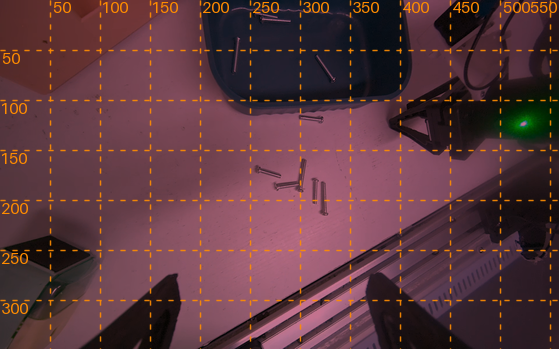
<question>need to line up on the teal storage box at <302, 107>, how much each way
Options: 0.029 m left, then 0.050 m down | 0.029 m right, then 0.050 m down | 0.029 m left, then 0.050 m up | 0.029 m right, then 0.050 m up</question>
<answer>0.029 m right, then 0.050 m up</answer>
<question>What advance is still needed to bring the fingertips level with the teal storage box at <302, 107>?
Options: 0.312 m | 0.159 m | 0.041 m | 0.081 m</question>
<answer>0.159 m</answer>
